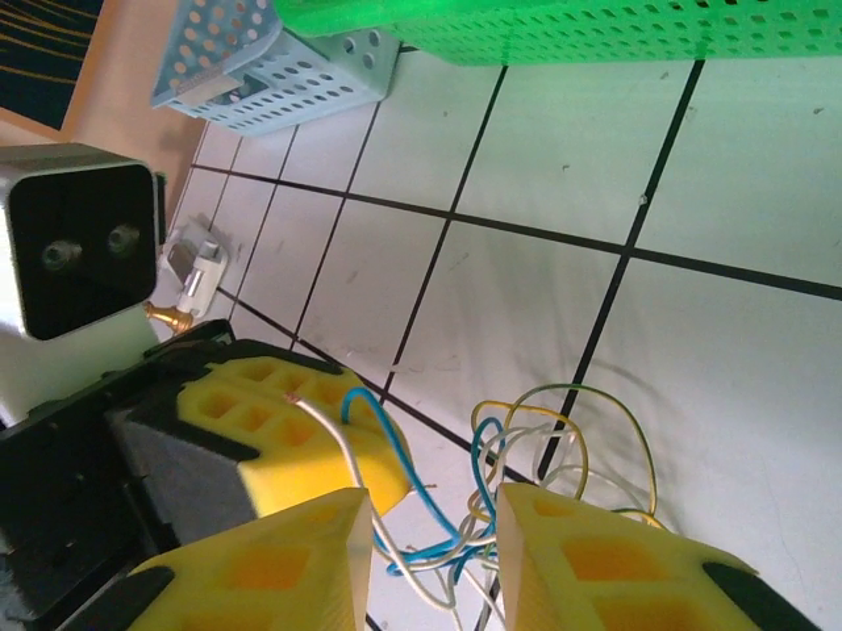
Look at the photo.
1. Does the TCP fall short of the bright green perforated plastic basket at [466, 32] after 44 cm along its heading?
no
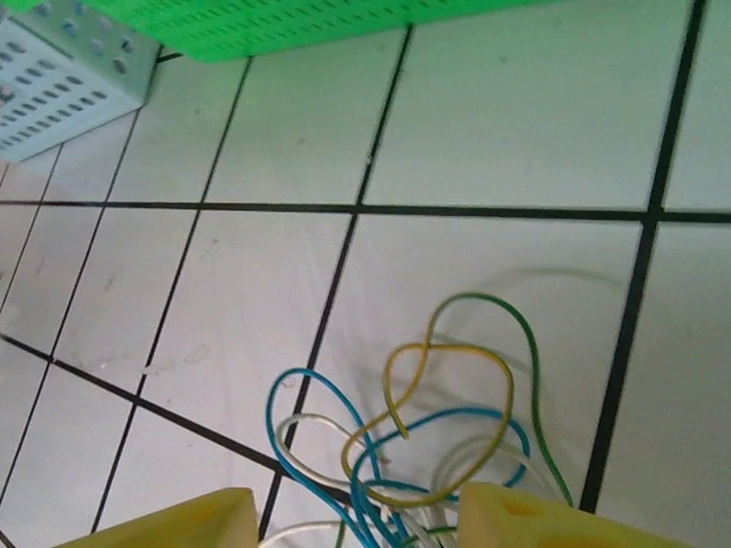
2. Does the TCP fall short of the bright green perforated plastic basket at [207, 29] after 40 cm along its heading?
no
